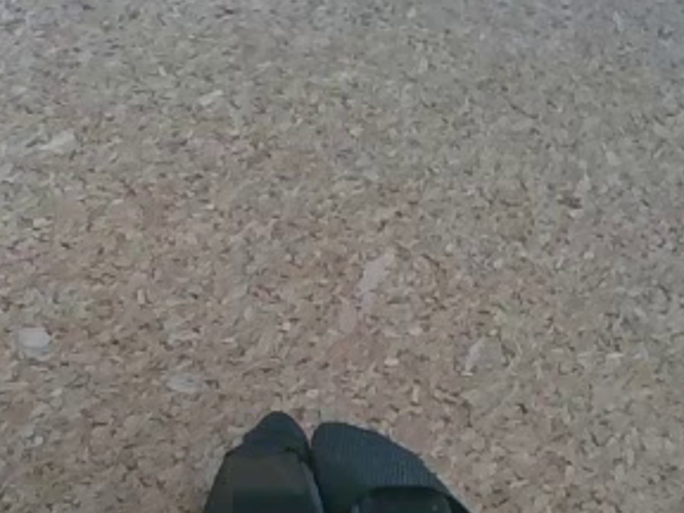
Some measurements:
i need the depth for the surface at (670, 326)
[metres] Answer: About 0.133 metres.
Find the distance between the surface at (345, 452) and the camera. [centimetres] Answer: About 9.2 centimetres.
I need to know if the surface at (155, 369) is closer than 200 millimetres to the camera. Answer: Yes.
